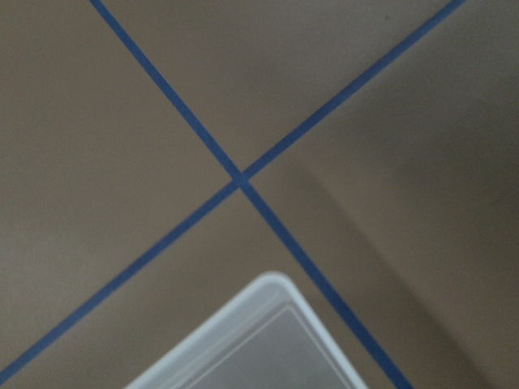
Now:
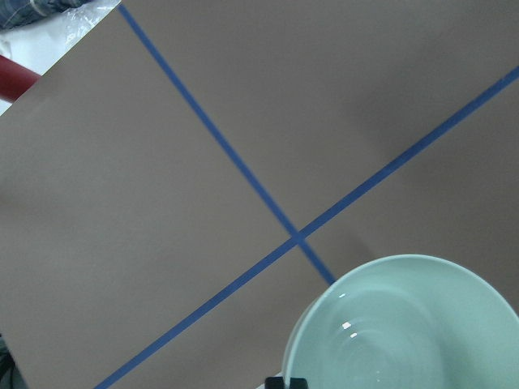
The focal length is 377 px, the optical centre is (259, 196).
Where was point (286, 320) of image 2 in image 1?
[226, 280]
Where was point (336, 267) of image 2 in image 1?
[285, 210]
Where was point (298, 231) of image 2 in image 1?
[242, 171]
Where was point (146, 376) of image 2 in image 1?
[39, 371]
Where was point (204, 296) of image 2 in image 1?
[123, 258]
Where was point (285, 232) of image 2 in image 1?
[226, 175]
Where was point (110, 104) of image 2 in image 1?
[27, 49]
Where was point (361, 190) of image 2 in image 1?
[313, 121]
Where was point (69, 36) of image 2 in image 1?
out of view
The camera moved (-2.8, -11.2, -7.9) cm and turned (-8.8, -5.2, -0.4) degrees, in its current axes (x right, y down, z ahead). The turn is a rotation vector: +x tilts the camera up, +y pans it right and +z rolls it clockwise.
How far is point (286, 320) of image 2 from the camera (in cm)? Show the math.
Match in image 1: (226, 280)
Lens distortion: small
Without the rotation = (226, 280) rotated by (8.8, 5.2, 0.4) degrees = (260, 220)
Shift in y = 220 - 320 = -100 px
Pixels from centre = 220 - 196 = 24 px
Depth = (focal length * move down - pixels from centre * move ahead) / shift = (377 * (-11.2) - 24 * (-7.9)) / (-100) = (-4222.4 - (-189.6)) / (-100) = -4032.8 / (-100) = 40.3 cm
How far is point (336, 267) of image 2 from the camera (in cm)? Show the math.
Match in image 1: (285, 210)
Lens distortion: small
Without the rotation = (285, 210) rotated by (8.8, 5.2, 0.4) degrees = (320, 152)
Shift in y = 152 - 267 = -115 px
Pixels from centre = 152 - 196 = -44 px
Depth = (focal length * move down - pixels from centre * move ahead) / shift = (377 * (-11.2) - (-44) * (-7.9)) / (-115) = (-4222.4 - 347.6) / (-115) = -4570 / (-115) = 39.7 cm
